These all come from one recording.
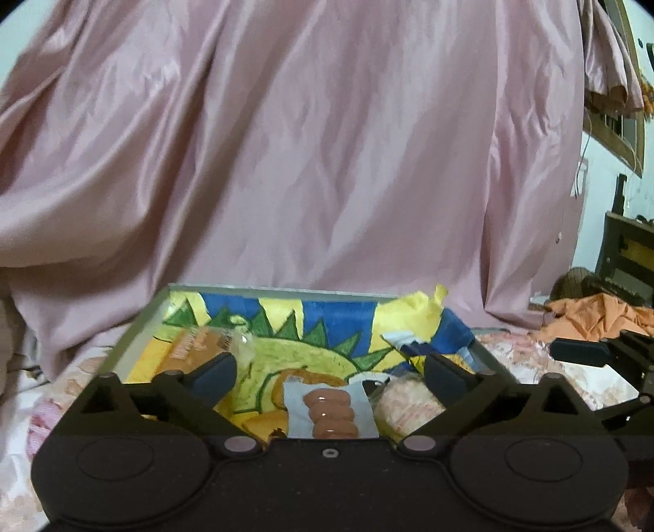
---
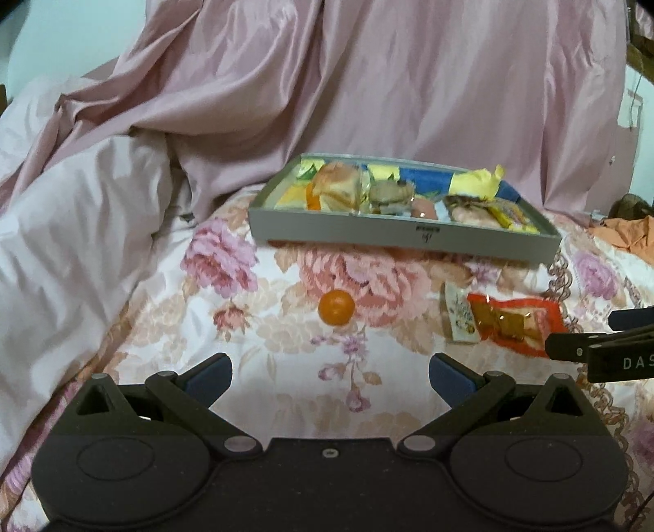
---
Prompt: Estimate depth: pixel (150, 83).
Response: About 14.9 inches

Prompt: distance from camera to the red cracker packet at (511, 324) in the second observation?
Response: About 11.6 inches

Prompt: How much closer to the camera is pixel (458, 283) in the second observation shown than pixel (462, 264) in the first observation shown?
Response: 10.0 inches

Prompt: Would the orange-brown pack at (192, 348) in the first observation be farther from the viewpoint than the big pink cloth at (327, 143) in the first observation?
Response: Nope

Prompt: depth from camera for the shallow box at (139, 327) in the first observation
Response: About 10.3 inches

